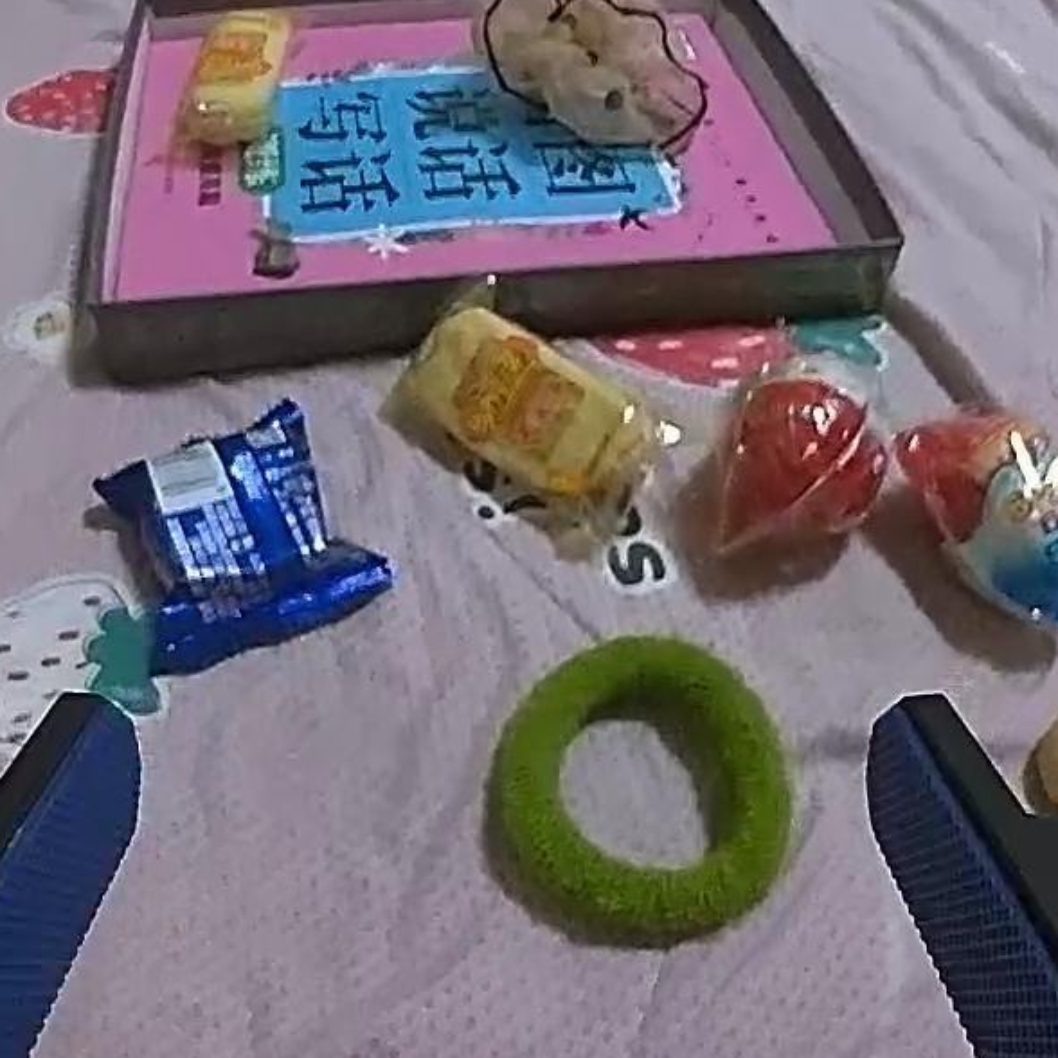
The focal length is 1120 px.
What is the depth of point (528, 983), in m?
0.239
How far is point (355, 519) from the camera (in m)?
0.341
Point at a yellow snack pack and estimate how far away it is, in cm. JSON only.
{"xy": [236, 74], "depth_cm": 45.9}
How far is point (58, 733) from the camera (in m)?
0.105
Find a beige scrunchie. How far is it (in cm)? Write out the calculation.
Position in the image: (587, 62)
Opposite edges: (473, 36), (706, 91)
Apparent span = sqrt((706 - 473)^2 + (91 - 36)^2) = 239 px
Real span ≈ 10.6 cm
Distance from the camera = focal length * real span / apparent span = 1120 * 10.6 / 239 = 49.7 cm
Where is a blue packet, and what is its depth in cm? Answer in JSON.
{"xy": [245, 538], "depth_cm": 30.7}
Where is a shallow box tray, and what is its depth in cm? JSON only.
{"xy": [472, 207], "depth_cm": 44.6}
